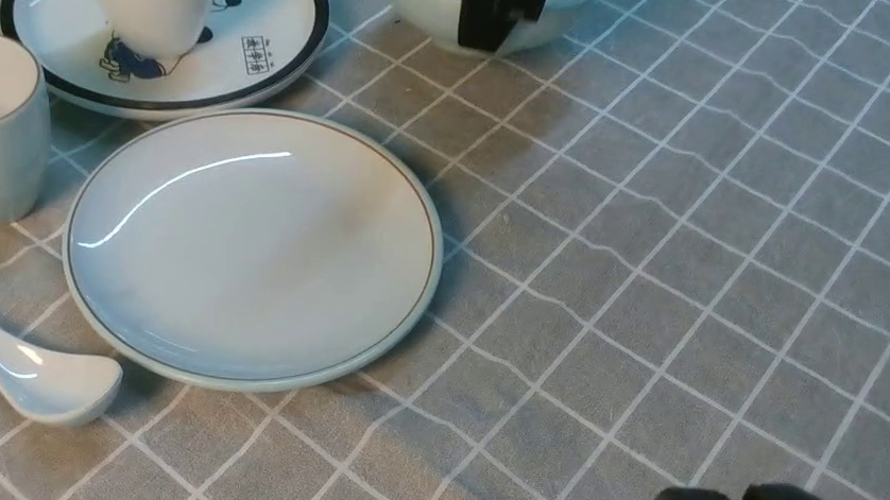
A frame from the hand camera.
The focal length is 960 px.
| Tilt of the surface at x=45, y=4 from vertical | 68 deg |
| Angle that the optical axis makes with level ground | 47 deg |
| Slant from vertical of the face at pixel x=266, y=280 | 89 deg |
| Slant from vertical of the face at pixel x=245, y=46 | 88 deg |
